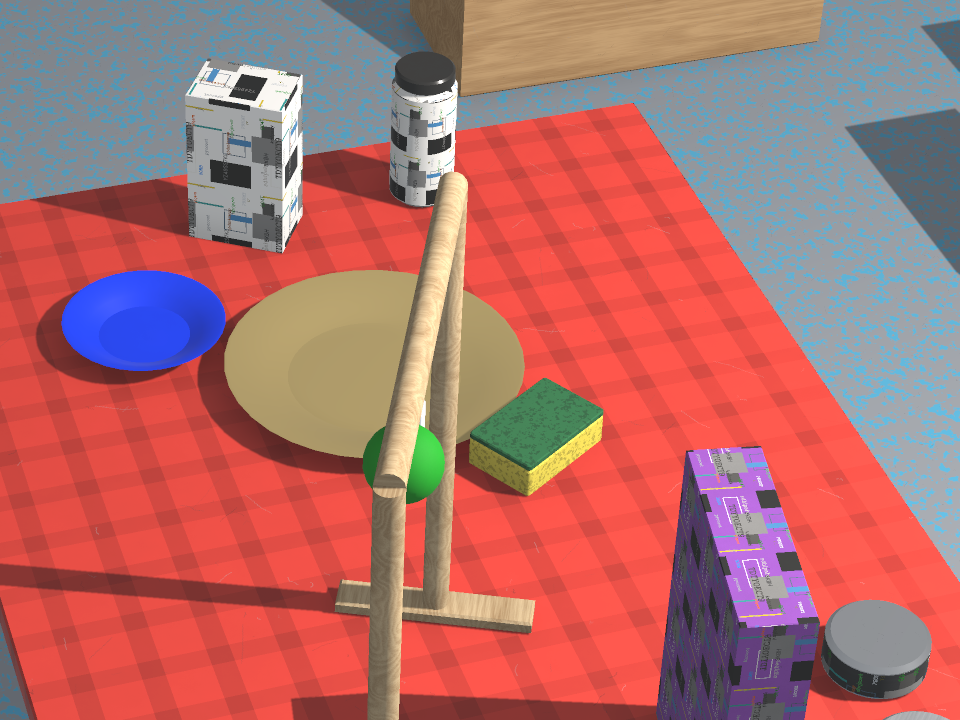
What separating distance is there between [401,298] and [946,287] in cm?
151.0

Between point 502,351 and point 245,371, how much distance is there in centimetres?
23.1

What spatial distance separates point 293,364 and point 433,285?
0.629 metres

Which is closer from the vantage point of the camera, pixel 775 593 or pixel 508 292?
pixel 775 593

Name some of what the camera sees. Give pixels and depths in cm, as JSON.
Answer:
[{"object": "box", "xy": [735, 598], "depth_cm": 192.9}]

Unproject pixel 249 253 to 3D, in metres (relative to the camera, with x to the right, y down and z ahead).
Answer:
(-0.217, -0.100, 2.667)

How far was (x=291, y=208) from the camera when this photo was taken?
105.09 inches

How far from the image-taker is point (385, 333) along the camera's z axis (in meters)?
2.574

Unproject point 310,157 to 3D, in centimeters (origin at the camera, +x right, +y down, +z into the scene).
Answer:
(-16.7, -20.0, 279.4)

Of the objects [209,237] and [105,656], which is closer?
[105,656]

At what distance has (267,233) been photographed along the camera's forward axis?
265.7 cm

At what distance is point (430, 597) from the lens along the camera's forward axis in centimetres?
227.6

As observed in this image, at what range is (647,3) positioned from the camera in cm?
425.2

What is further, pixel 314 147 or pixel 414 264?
pixel 314 147

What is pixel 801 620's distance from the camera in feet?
6.281

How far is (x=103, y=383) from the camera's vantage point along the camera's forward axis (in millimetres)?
2508

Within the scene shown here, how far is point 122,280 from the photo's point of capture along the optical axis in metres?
2.596

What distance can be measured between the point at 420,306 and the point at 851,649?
21.24 inches
